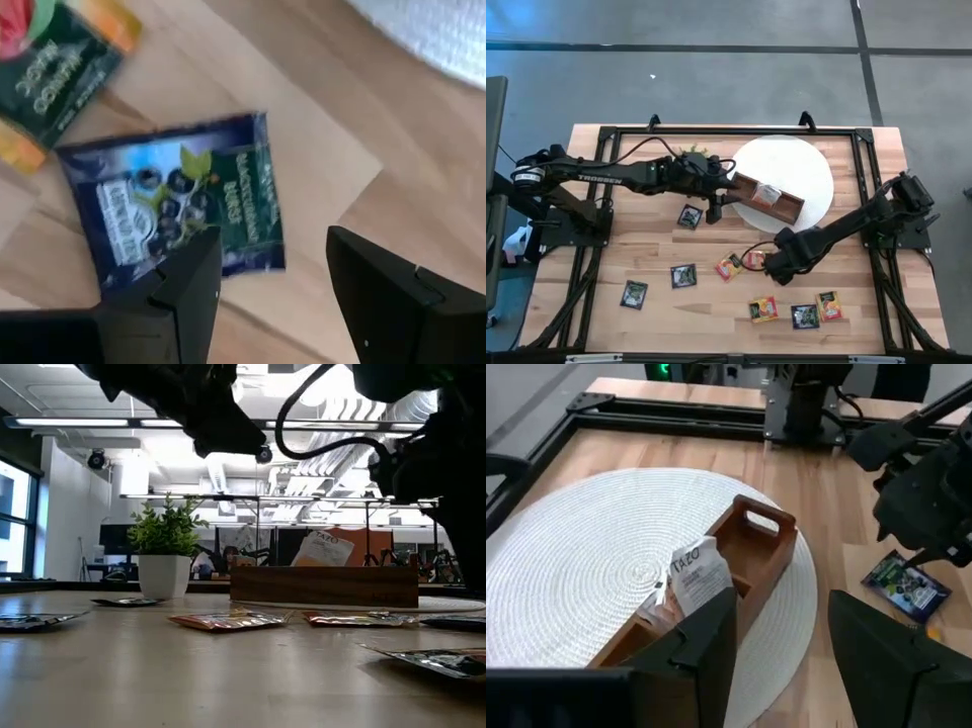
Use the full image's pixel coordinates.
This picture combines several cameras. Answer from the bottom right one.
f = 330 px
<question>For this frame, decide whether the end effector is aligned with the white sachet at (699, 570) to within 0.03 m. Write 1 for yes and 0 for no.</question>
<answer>0</answer>
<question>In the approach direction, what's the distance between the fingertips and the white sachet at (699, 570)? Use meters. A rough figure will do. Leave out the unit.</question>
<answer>0.15</answer>
